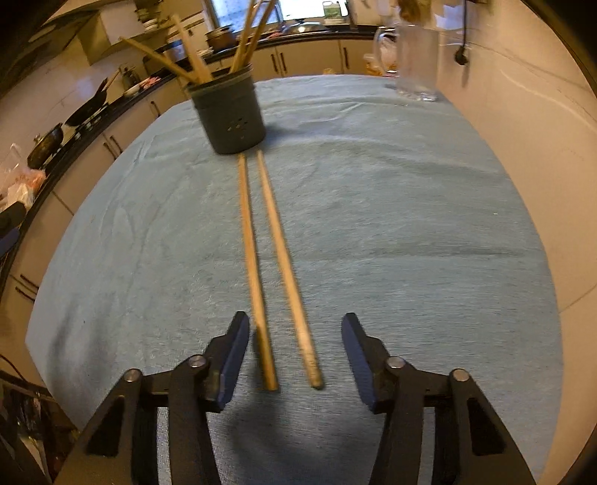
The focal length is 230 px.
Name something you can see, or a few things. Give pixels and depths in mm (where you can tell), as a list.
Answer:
- table (429, 224): 155 mm
- dark grey holder (231, 112): 204 mm
- clear glass jug (414, 60)

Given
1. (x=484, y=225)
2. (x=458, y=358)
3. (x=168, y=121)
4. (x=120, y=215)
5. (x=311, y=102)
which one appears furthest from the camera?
(x=168, y=121)

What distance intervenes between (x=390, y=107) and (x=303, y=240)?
0.901 feet

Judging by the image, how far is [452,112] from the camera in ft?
0.848

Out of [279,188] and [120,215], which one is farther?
[120,215]

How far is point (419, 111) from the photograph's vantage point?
25.9 cm

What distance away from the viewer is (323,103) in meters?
0.296

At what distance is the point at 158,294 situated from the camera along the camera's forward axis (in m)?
0.162

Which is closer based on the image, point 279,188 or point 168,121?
point 279,188

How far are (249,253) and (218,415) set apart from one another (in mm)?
114

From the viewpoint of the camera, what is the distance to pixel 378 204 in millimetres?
173

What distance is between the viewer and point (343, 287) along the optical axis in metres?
0.142

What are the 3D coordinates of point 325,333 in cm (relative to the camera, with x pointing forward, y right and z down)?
(12.9, 1.9, 4.5)

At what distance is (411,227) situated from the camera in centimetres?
15.7

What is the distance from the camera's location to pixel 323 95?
1.039ft

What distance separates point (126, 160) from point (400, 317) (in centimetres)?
51.1

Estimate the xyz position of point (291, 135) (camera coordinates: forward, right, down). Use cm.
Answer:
(25.0, -0.4, -14.6)

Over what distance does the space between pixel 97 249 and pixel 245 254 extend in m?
0.221
